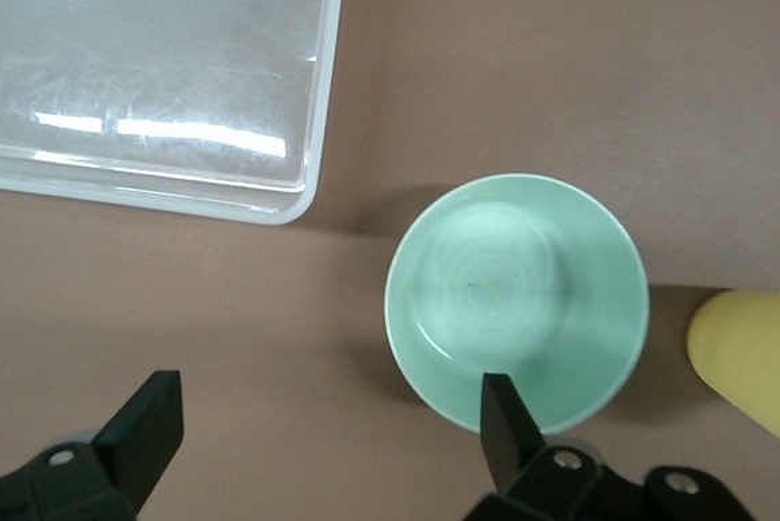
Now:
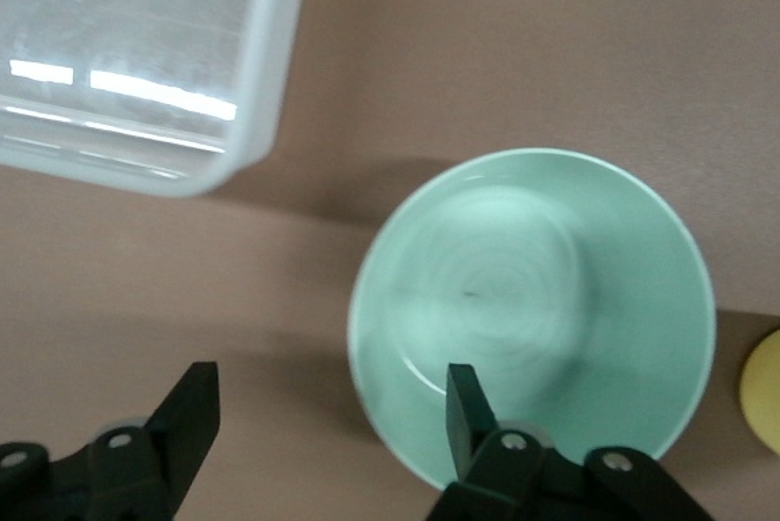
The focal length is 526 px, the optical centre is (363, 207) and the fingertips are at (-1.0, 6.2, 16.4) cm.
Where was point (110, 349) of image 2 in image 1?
[202, 346]
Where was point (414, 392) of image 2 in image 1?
[435, 361]
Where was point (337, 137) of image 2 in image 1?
[363, 172]
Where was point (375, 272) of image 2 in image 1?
[398, 273]
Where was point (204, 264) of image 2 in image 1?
[270, 275]
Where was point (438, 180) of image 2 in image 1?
[441, 200]
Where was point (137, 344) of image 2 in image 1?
[223, 341]
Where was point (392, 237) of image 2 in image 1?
[410, 245]
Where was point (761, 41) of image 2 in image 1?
[678, 78]
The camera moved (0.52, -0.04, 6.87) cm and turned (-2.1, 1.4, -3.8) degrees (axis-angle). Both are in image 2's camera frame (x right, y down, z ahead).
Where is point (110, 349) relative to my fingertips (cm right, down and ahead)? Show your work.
In image 1: (202, 346)
Lens distortion: small
With the camera's turn undone = (202, 346) rotated by (2.1, -1.4, 3.8) degrees = (181, 315)
Disparity in x = 181 − 110 = 71 px
Pixels from centre = 181 − 363 = -182 px
Depth = (focal length × move right − pixels from centre × move ahead) ÷ disparity = (526 × 0.52 − (-182) × 6.87) ÷ 71 = (273.52 − (-1250.34)) ÷ 71 = 1523.86 ÷ 71 = 21.5 cm
Right of the camera = (x − centre x) × depth ÷ focal length = (110 − 363) × 21.5 ÷ 526 = -10.3 cm
Down from the camera = (y − centre y) × depth ÷ focal length = (349 − 207) × 21.5 ÷ 526 = 5.8 cm
Offset = (right, down, depth) − fingertips = (-10.3, 5.8, 21.5) − (-1.0, 6.2, 16.4) = (-9.3, -0.4, 5.1) cm
If I closed now, would that point be between the fingertips? no
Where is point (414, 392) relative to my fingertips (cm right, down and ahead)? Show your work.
In image 1: (435, 361)
Lens distortion: small
With the camera's turn undone = (435, 361) rotated by (2.1, -1.4, 3.8) degrees = (412, 344)
Disparity in y = 344 − 392 = -48 px
Pixels from centre = 344 − 207 = 137 px
Depth = (focal length × move down − pixels from centre × move ahead) ÷ disparity = (526 × (-0.04) − 137 × 6.87) ÷ (-48) = (-21.04 − 941.19) ÷ (-48) = -962.23 ÷ (-48) = 20.0 cm
Right of the camera = (x − centre x) × depth ÷ focal length = (414 − 363) × 20.0 ÷ 526 = 1.9 cm
Down from the camera = (y − centre y) × depth ÷ focal length = (392 − 207) × 20.0 ÷ 526 = 7.0 cm
Offset = (right, down, depth) − fingertips = (1.9, 7.0, 20.0) − (-1.0, 6.2, 16.4) = (2.9, 0.8, 3.6) cm
If I closed now, would that point be between the fingertips? no
